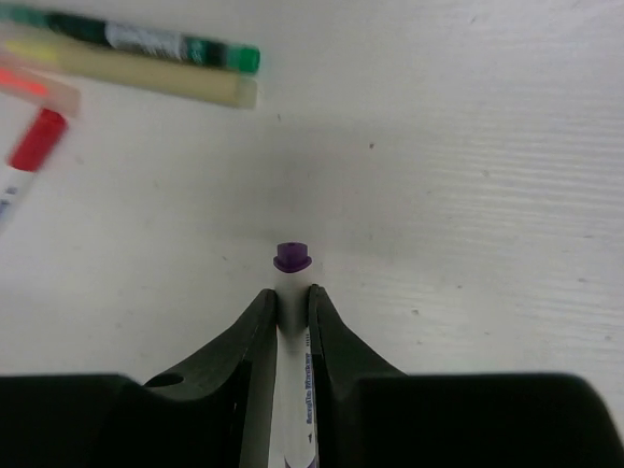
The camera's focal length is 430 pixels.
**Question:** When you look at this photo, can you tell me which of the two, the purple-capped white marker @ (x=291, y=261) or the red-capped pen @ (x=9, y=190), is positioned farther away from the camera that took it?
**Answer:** The red-capped pen

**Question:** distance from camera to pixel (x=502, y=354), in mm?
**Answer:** 182 mm

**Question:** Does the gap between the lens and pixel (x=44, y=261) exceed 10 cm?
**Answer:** Yes

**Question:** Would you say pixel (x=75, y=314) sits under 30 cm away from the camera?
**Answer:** Yes

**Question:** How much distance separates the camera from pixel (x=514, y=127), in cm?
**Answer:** 15.3 cm

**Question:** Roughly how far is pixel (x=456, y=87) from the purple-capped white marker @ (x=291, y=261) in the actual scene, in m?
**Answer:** 0.086 m

